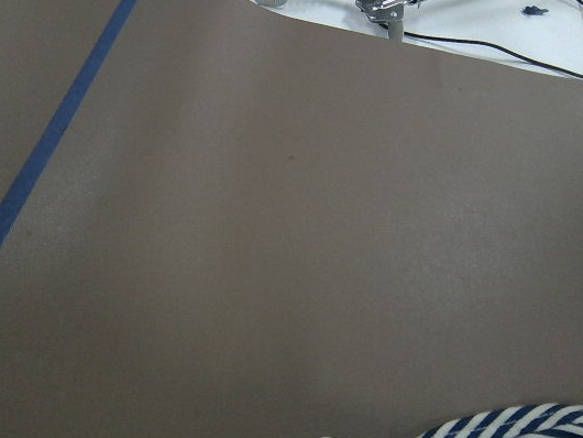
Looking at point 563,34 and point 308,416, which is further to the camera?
point 563,34

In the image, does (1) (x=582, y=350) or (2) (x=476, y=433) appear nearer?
(2) (x=476, y=433)

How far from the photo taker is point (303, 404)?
205 mm

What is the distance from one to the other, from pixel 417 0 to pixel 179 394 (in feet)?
1.49

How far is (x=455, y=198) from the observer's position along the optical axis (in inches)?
10.75

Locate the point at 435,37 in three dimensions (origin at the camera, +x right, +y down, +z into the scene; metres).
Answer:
(0.144, -0.182, 0.516)

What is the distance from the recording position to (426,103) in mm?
309

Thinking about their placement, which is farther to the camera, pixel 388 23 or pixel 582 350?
pixel 388 23

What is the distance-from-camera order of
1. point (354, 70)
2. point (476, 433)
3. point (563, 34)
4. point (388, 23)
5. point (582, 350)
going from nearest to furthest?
point (476, 433) → point (582, 350) → point (354, 70) → point (388, 23) → point (563, 34)

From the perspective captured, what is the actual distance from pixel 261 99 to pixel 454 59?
0.14 metres

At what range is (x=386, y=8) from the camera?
0.49m

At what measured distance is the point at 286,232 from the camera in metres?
0.25

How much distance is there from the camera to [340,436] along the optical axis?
0.659ft

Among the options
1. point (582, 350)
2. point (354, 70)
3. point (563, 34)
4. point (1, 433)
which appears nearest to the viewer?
point (1, 433)

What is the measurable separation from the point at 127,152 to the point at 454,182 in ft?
0.57

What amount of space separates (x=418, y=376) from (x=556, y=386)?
0.06 metres

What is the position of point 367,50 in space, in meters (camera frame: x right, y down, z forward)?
(0.049, -0.108, 0.328)

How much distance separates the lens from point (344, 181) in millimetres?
269

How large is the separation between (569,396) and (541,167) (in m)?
0.13

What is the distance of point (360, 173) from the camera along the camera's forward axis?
273 millimetres

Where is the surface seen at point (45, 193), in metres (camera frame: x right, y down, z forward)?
(-0.116, -0.012, 0.241)

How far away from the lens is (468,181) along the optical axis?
0.921 feet

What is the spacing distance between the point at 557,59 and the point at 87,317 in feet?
1.70
